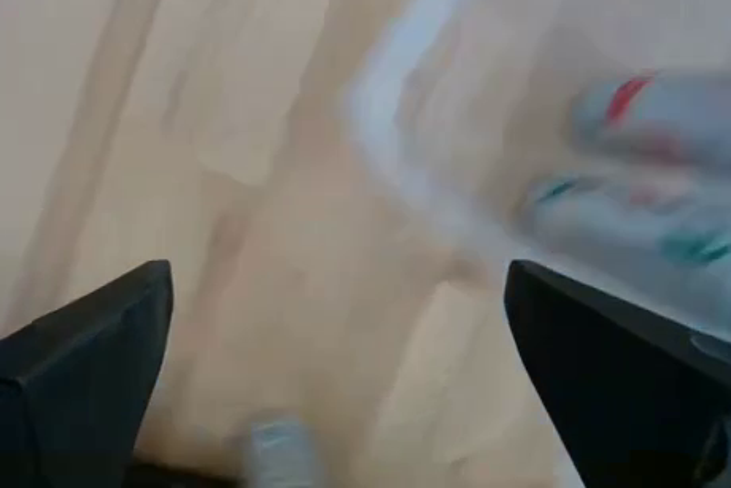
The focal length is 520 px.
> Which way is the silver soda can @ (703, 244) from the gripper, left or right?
right
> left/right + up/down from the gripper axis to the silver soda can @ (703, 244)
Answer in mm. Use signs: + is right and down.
(182, 49)
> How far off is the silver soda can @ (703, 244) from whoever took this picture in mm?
240
